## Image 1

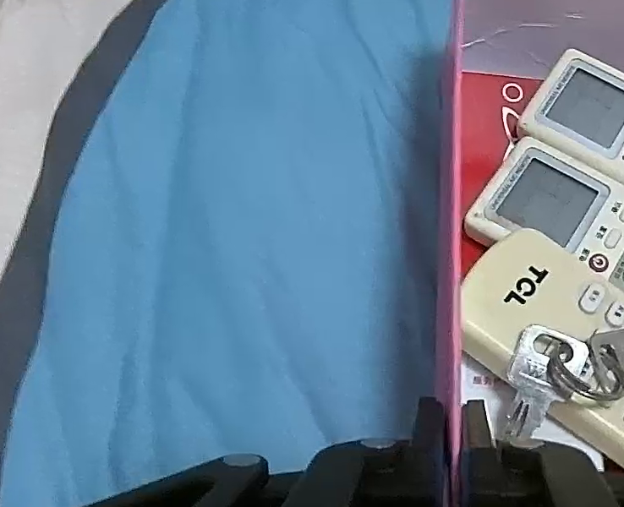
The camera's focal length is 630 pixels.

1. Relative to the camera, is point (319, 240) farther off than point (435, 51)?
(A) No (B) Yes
(A)
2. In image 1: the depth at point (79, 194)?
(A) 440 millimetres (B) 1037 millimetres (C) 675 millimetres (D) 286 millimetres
(D)
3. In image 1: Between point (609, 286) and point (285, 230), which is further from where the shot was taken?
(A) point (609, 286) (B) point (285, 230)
(B)
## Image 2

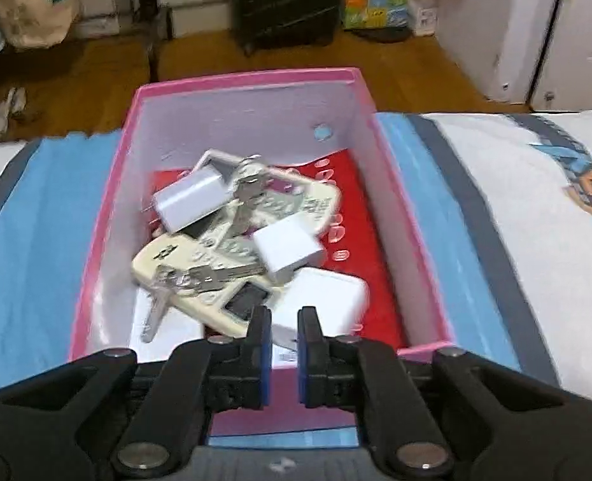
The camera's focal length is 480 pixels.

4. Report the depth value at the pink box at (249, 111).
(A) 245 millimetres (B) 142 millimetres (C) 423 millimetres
(C)
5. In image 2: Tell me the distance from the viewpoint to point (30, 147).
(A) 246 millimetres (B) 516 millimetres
(B)
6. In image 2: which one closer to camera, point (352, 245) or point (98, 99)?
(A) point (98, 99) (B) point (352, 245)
(B)
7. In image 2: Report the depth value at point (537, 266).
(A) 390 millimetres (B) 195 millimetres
(A)
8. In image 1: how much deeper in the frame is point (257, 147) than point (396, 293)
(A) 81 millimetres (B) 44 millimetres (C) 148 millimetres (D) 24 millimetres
(B)
